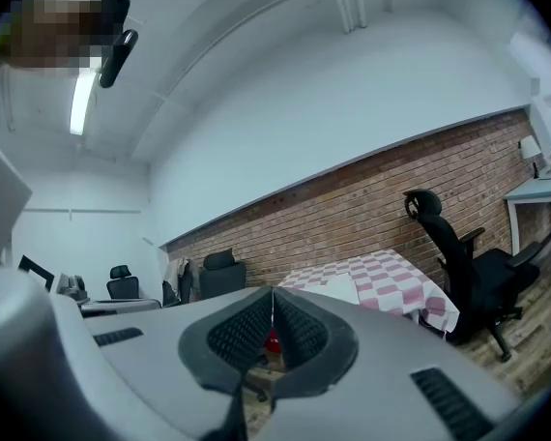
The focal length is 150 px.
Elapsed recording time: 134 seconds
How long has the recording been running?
The recording has been running for 134 seconds.

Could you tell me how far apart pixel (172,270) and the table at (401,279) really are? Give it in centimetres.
203.9 centimeters

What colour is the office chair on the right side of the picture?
The office chair on the right is black.

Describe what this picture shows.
A wide, tilted view from a gripper shows a room with a brick and white wall, several dark office chairs, and a table with a checked cloth.

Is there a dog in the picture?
No, there is no dog in the picture.

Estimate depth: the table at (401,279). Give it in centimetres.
48.0 centimeters

